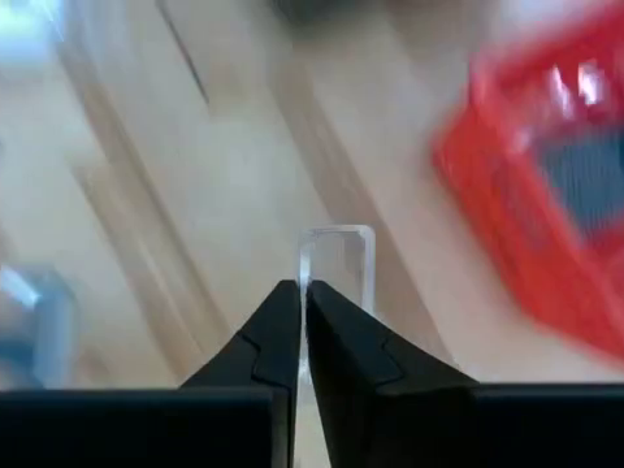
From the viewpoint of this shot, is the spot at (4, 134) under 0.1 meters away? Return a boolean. false
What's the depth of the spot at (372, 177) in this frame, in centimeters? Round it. 18 centimeters
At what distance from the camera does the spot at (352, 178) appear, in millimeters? 174 millimeters
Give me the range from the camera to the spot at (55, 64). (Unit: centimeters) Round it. 15 centimeters
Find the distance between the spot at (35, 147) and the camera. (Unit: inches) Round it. 6 inches
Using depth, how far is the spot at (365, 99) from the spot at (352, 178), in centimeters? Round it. 4 centimeters
